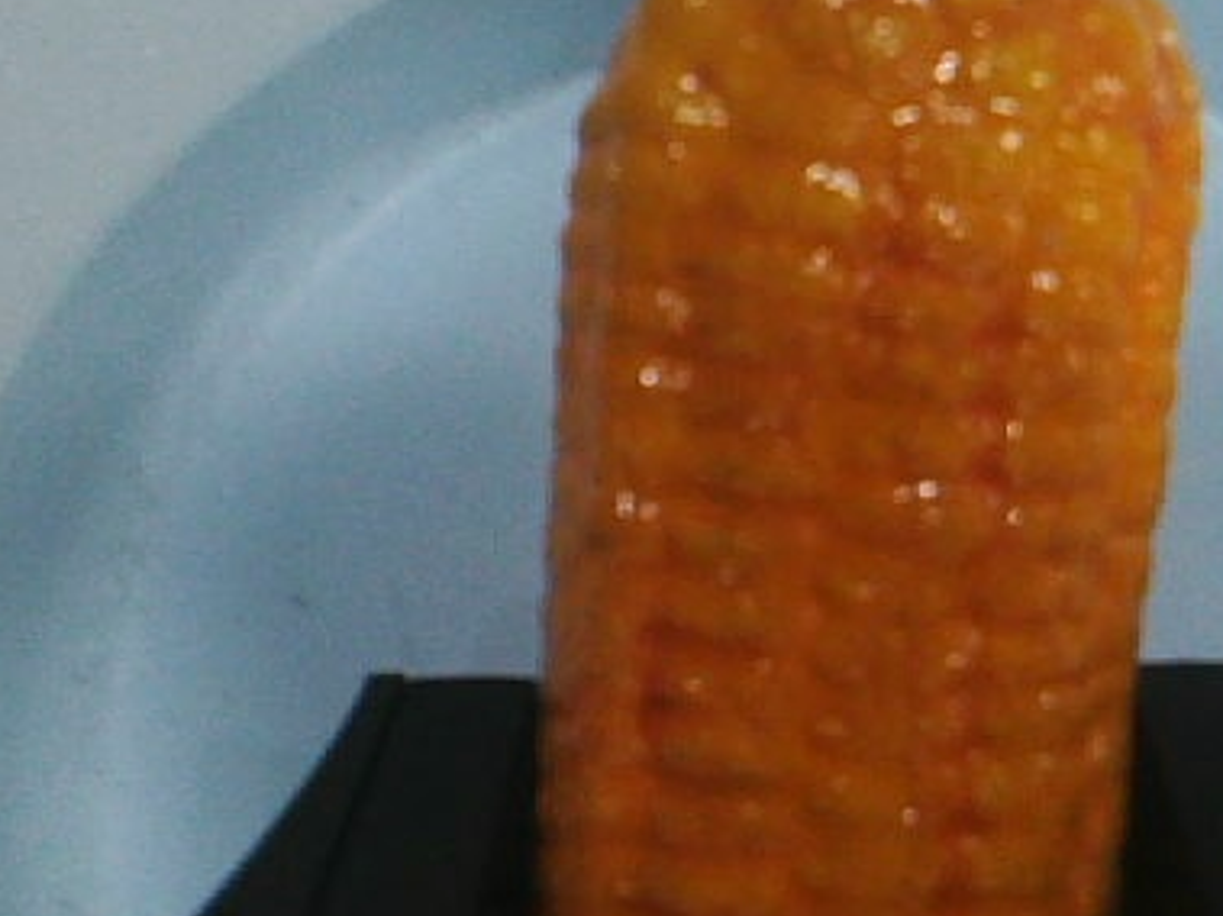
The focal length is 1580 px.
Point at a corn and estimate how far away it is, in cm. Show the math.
Location: (892, 143)
Endpoints: (554, 501), (1150, 534)
Span in the image = sqrt((1150 - 554)^2 + (534 - 501)^2) = 597 px
Real span ≈ 3.8 cm
Distance from the camera = focal length * real span / span in the image = 1580 * 3.8 / 597 = 10.1 cm
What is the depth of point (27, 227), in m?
0.175
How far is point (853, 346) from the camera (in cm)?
9.2
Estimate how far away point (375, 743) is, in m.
0.102
